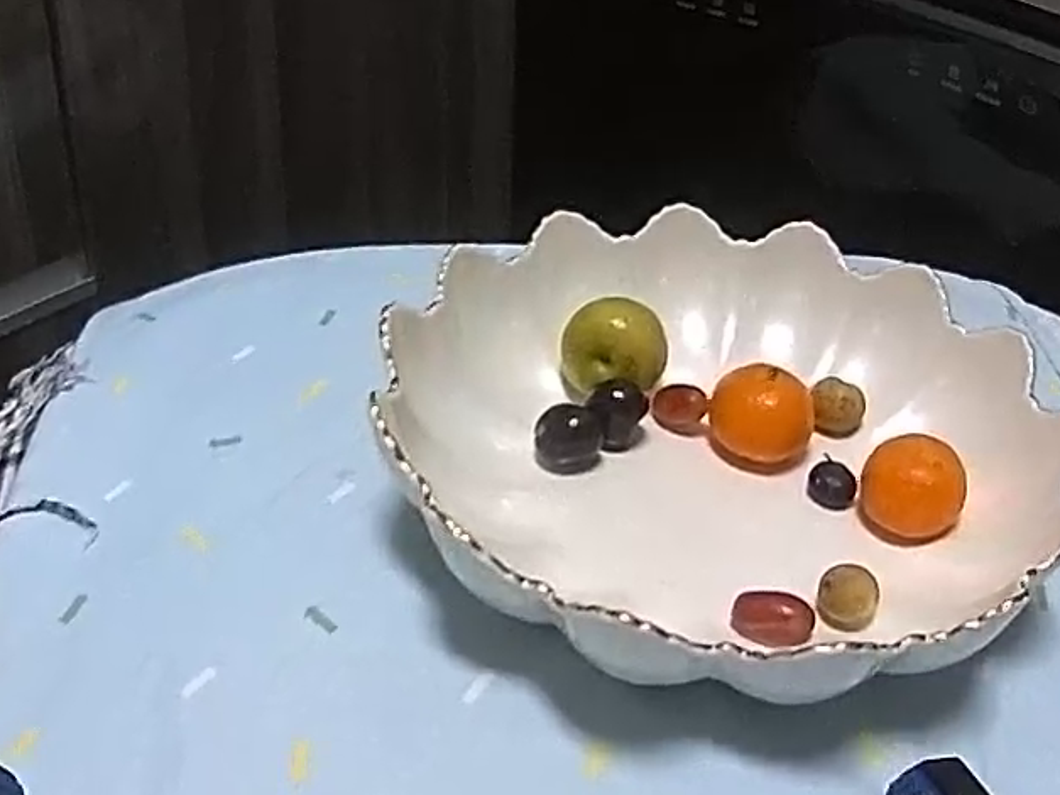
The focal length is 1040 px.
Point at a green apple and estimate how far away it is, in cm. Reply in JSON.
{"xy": [612, 339], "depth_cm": 44.2}
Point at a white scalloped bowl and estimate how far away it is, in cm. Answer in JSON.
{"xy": [631, 552], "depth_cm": 39.5}
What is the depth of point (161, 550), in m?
0.398
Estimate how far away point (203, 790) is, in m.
0.313
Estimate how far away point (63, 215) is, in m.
0.672
